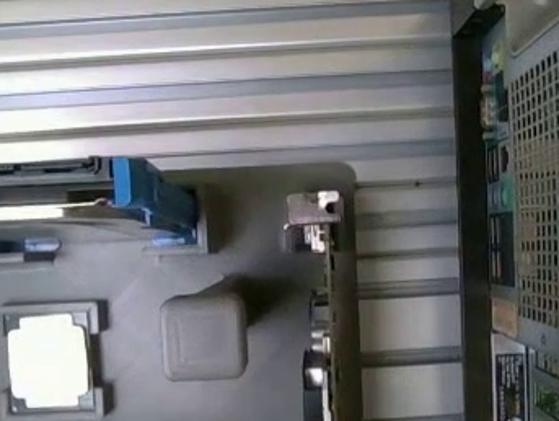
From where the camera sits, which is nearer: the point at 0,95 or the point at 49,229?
the point at 49,229

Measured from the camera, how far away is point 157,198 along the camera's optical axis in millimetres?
233

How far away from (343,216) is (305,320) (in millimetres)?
62

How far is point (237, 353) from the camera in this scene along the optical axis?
0.714ft

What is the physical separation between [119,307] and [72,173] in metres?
0.161

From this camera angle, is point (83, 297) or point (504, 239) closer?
point (504, 239)

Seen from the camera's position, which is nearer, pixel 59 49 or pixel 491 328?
pixel 491 328

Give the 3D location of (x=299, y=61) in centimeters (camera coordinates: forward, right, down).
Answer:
(37.2, 1.1, -8.4)

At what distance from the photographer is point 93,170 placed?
0.213 metres

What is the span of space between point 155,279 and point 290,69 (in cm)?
14.1

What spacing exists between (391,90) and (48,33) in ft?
0.653

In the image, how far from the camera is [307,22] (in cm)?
37.3

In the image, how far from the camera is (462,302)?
346 mm

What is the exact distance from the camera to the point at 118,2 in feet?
1.239

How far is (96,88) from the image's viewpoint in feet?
1.232

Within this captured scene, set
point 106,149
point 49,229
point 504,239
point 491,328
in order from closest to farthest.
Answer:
point 49,229, point 504,239, point 491,328, point 106,149

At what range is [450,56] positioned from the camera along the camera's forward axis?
0.369 meters

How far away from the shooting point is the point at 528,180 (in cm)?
29.0

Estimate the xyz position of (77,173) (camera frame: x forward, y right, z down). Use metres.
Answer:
(0.214, -0.066, -0.012)

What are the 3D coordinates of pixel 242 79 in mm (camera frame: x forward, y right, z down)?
(373, -21, -74)

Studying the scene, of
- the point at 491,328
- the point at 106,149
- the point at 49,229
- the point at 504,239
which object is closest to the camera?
the point at 49,229

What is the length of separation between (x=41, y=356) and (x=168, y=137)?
14.0 centimetres

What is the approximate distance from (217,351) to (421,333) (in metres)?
0.178
